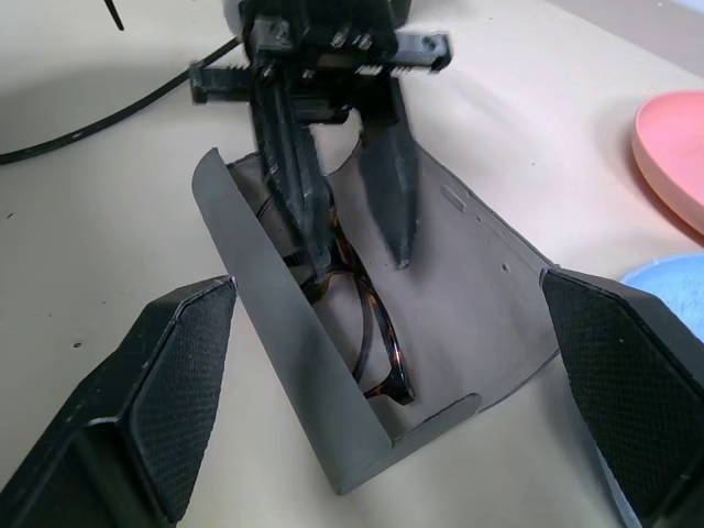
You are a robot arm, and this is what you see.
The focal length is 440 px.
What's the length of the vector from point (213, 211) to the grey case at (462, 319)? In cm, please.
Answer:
11.7
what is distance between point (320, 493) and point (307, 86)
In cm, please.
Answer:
15.2
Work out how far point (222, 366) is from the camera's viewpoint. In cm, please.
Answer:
9.2
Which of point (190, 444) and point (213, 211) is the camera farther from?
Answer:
point (213, 211)
